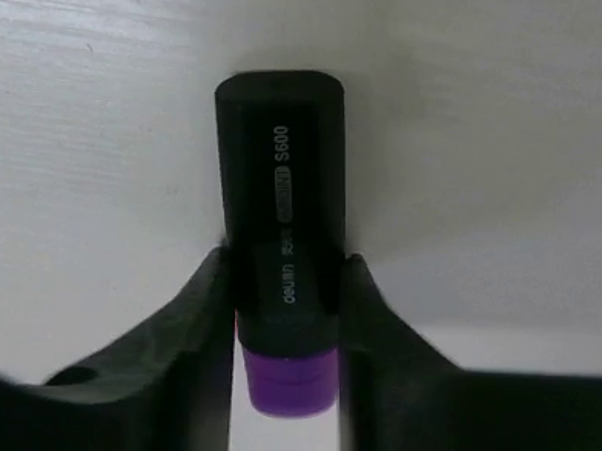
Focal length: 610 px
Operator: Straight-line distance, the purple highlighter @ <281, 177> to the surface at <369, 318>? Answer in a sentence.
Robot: That's roughly 0.032 meters.
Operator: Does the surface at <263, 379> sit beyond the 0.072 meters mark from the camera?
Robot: yes
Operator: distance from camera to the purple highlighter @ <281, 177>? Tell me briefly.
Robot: 0.114 meters or so.
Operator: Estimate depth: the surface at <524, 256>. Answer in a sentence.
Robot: It's roughly 0.154 meters from the lens.
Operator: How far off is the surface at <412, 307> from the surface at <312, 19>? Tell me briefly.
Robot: approx 0.091 meters
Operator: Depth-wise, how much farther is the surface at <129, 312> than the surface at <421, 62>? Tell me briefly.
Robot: Roughly 0.055 meters farther from the camera.
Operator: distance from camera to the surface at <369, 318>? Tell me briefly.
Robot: Approximately 0.101 meters.
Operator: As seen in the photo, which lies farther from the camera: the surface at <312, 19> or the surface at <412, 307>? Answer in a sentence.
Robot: That's the surface at <412, 307>.
